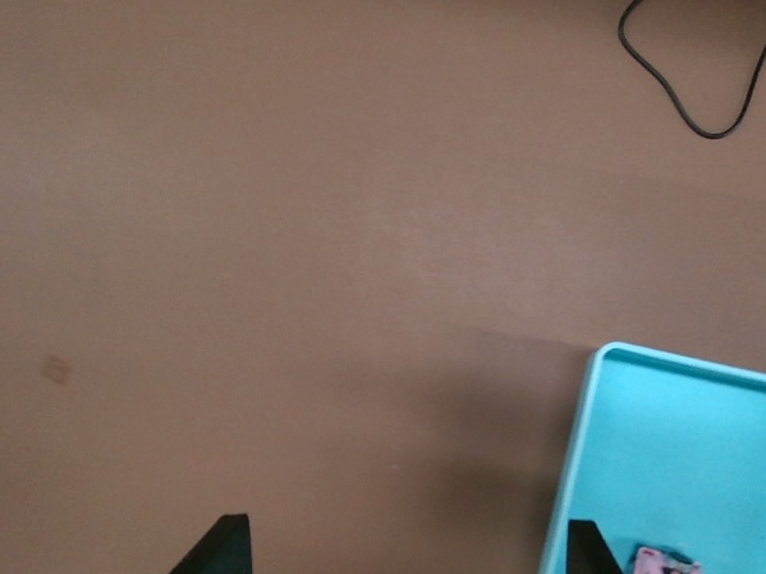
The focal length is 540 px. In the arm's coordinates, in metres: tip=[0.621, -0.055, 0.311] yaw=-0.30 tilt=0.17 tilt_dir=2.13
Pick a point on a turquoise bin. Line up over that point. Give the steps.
Turquoise bin: at (754, 472)
Spot straight below the gripper: (481, 403)
Error right in the picture ≈ 0.225 m
Error up in the picture ≈ -0.056 m
Picture right, in the arm's axes = (cos(yaw), sin(yaw)) = (cos(-0.30), sin(-0.30)) = (0.955, -0.296)
Picture up, in the arm's axes = (-sin(yaw), cos(yaw)) = (0.296, 0.955)
Move = error right × picture right + error up × picture up = 0.225 × (0.955, -0.296) + (-0.056) × (0.296, 0.955) = (0.198, -0.120) m
Goal = tip + move = (0.621, -0.055) + (0.198, -0.120) = (0.819, -0.175) m
Distance to move = √(0.198² + (-0.120)²) = 0.232 m
Lined up before moving (within 0.02 m)? 0.232 ≥ 0.02, so no
